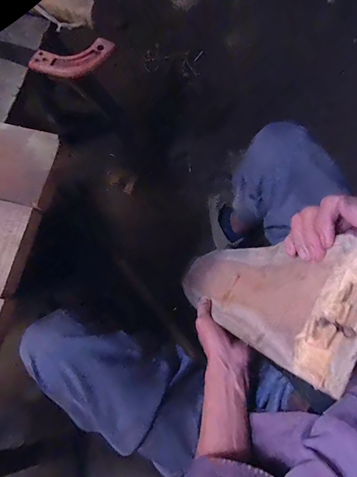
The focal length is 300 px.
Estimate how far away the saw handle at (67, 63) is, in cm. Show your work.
Opposite edges: (28, 66), (116, 49)
Real size ≈ 15.9 cm
Size in pixels = sqrt((116 - 28)^2 + (66 - 49)^2) = 90 px
Distance from the camera = focal length * real size / size in pixels = 300 * 15.9 / 90 = 53.0 cm
